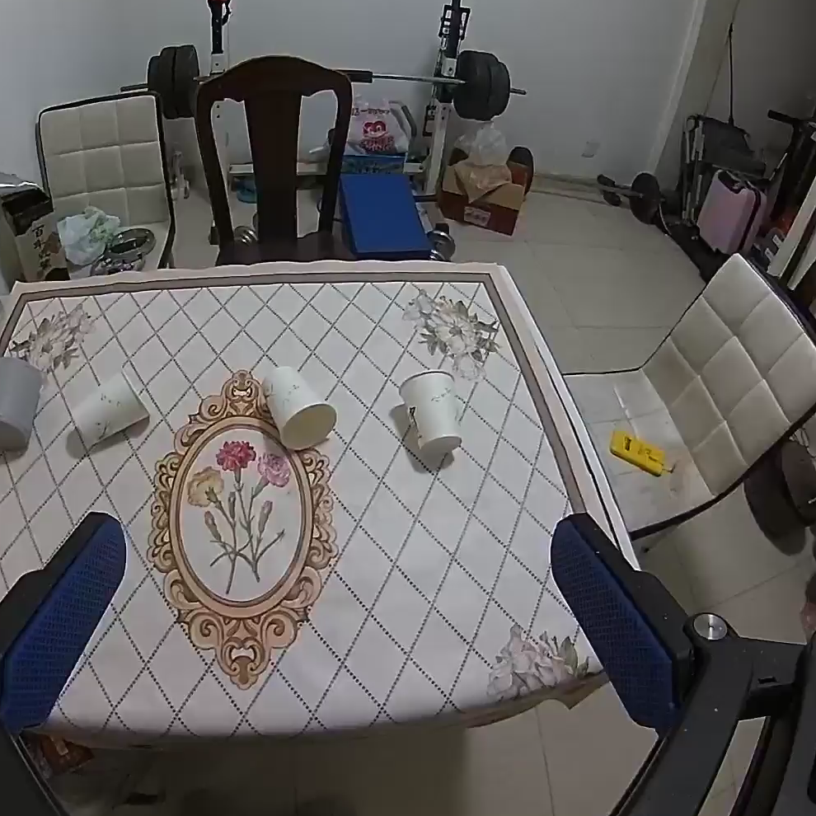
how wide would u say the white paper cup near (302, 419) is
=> 6.0 cm.
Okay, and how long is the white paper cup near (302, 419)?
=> 10.4 cm.
